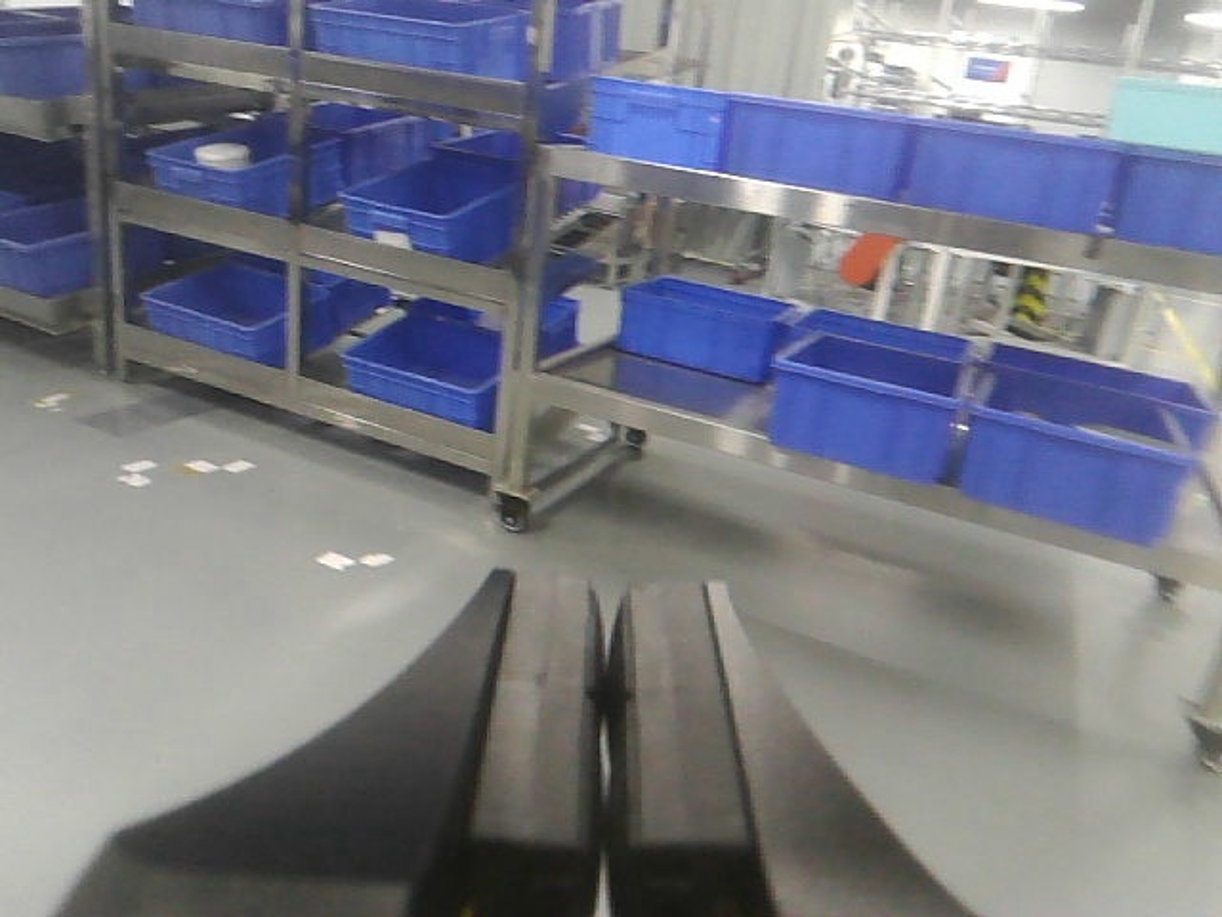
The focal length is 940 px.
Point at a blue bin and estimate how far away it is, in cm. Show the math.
Pixel: (867, 405)
Edges: (776, 387), (953, 425)
Span in pixels = √((953 - 776)² + (425 - 387)²) = 181 px
Real span ≈ 32.4 cm
Depth = focal length · real span / span in pixels = 940 · 32.4 / 181 = 168.3 cm
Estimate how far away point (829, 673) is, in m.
1.812
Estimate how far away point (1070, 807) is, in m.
1.547
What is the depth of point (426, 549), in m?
2.057
